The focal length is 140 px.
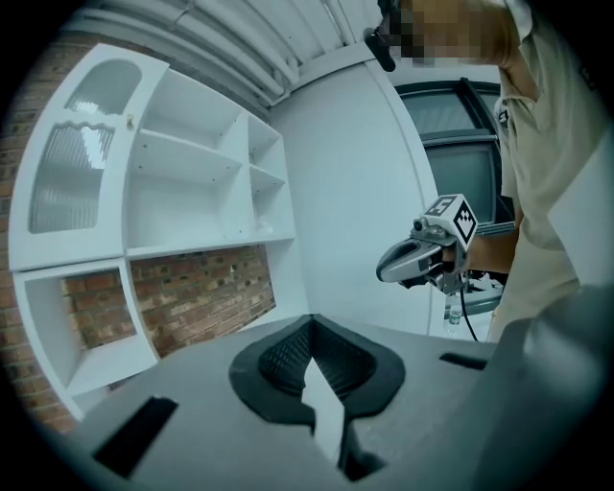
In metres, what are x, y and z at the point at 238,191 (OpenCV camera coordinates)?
(-0.291, -0.219, 0.547)

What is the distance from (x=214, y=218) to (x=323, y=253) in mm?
736

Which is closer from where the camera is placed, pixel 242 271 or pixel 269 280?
pixel 242 271

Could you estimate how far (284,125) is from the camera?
113.6 centimetres

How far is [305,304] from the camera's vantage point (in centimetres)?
81.8

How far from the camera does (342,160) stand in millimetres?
936

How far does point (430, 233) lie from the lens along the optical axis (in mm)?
201

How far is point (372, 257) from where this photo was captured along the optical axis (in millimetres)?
902

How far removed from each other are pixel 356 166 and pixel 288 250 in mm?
730

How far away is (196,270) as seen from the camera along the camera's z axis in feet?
1.926

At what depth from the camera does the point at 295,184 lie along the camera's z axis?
1.122 metres

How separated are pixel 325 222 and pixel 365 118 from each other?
2.771 ft

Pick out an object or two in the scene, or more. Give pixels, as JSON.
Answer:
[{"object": "arched cabinet door", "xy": [68, 182]}]

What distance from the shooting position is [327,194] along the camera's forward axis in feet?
3.303

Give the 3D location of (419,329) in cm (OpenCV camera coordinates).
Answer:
(76.9, 59.3, 77.4)

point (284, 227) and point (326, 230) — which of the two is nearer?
point (284, 227)

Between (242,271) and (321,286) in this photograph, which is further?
(321,286)

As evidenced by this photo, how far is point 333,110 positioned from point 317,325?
4.668ft
